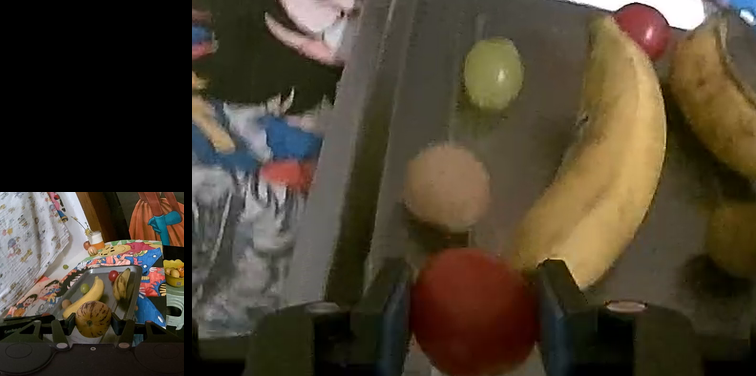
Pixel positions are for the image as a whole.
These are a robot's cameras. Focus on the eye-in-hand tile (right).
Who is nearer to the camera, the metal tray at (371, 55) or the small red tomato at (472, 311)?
small red tomato

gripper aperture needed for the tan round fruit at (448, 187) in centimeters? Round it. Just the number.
3

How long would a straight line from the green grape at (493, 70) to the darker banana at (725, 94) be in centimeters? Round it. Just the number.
10

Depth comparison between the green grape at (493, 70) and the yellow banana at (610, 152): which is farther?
green grape

